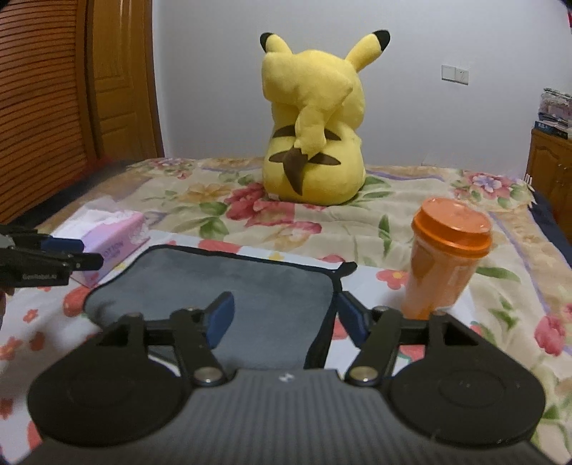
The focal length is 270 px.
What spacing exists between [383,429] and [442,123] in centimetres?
163.5

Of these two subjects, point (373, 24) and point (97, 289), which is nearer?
point (97, 289)

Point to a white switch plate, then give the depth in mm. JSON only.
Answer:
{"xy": [450, 73], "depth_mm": 1072}

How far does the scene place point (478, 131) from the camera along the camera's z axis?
1.18 meters

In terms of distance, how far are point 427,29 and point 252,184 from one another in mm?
1356

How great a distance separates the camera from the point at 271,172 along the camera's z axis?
576 mm

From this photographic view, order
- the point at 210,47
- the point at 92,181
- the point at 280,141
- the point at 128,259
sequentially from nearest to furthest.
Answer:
1. the point at 128,259
2. the point at 280,141
3. the point at 92,181
4. the point at 210,47

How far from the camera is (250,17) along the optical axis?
1197 millimetres

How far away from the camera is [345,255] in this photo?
42.0 cm

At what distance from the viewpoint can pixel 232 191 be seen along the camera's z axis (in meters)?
0.68

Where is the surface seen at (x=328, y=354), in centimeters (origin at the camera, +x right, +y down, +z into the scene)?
(4.0, 11.9, 24.4)

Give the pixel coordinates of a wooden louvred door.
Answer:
[43,107]

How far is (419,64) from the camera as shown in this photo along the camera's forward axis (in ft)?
3.65

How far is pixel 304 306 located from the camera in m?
0.29

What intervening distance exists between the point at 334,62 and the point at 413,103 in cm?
103.6

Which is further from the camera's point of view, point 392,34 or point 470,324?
point 392,34

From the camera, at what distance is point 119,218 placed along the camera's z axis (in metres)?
0.39

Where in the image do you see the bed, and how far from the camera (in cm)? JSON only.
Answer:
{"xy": [221, 200], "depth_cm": 63.9}

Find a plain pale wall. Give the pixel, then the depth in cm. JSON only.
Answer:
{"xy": [214, 71], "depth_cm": 143.5}

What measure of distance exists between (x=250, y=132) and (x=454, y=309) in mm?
1589

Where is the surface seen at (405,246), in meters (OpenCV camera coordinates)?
(0.204, 0.019, 0.429)
